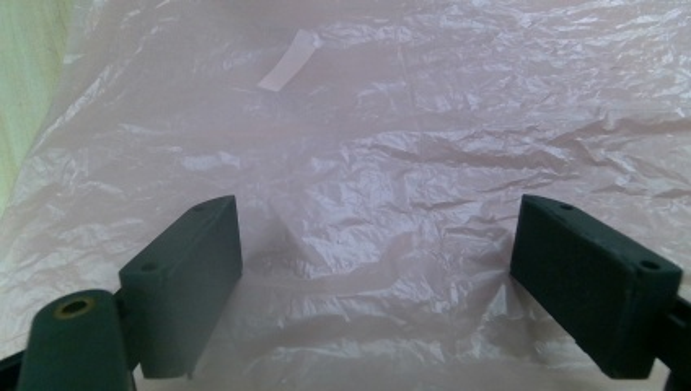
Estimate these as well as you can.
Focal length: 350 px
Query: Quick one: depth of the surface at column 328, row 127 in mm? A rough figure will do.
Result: about 133 mm
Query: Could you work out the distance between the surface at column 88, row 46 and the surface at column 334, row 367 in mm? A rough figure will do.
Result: about 171 mm
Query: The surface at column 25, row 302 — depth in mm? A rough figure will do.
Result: about 104 mm
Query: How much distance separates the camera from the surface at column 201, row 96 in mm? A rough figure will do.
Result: about 139 mm
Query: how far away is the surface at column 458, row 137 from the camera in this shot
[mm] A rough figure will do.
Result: about 129 mm
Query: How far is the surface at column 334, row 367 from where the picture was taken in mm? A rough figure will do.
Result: about 99 mm
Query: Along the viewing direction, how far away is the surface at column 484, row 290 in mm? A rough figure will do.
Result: about 94 mm
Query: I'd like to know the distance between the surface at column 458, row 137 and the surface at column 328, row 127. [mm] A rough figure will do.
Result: about 48 mm
